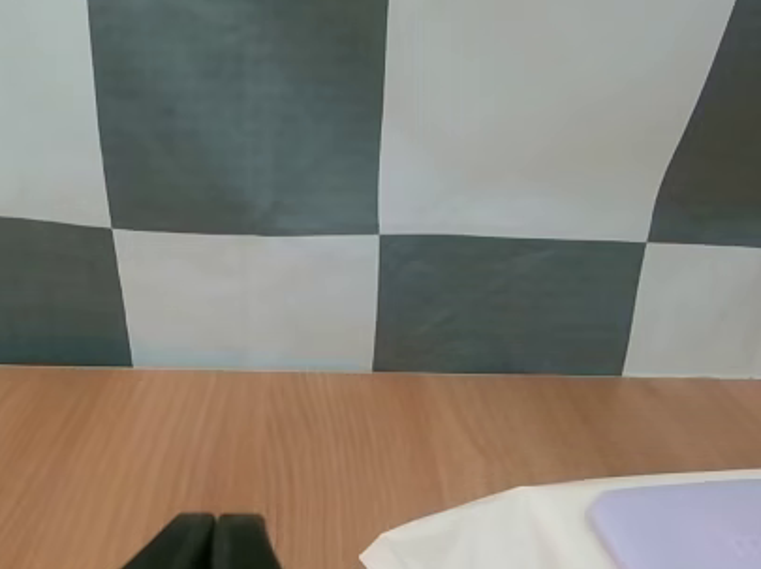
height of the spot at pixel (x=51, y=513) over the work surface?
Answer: It's 0.000 m up.
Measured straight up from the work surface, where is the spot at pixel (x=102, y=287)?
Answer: It's 0.057 m up.
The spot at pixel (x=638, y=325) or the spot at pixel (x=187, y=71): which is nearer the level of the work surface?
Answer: It's the spot at pixel (x=638, y=325).
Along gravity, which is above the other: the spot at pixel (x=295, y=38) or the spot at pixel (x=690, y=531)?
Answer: The spot at pixel (x=295, y=38) is higher.
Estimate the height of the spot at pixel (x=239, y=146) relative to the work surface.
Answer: It's 0.142 m up.
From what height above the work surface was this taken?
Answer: The camera is at 0.234 m.
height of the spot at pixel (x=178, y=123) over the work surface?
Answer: Its height is 0.154 m.
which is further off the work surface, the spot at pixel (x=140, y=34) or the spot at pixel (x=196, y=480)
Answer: It's the spot at pixel (x=140, y=34).
